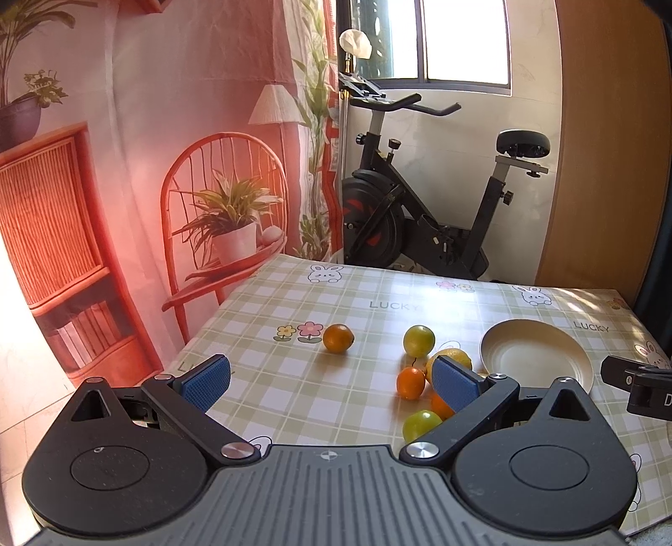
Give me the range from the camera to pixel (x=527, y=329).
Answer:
About 434 millimeters.
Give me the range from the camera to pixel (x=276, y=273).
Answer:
About 670 millimeters.
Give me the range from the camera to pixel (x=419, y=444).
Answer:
About 62 millimeters.
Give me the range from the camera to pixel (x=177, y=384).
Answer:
About 96 millimeters.
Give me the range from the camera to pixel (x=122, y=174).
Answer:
About 473 millimeters.
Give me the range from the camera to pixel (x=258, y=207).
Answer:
About 798 millimeters.
